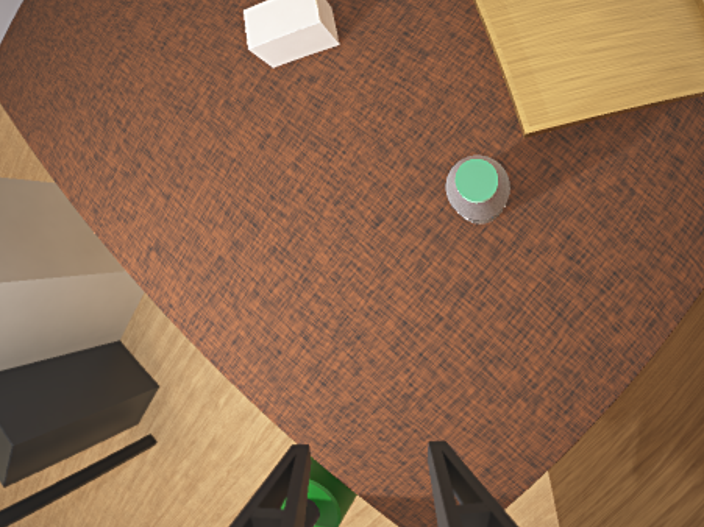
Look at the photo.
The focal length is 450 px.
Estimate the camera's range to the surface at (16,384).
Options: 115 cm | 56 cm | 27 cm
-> 115 cm
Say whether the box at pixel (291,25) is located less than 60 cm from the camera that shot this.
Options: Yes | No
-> Yes
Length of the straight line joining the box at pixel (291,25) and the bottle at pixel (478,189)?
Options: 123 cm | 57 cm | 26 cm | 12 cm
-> 26 cm
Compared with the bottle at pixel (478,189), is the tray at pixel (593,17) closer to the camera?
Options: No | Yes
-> No
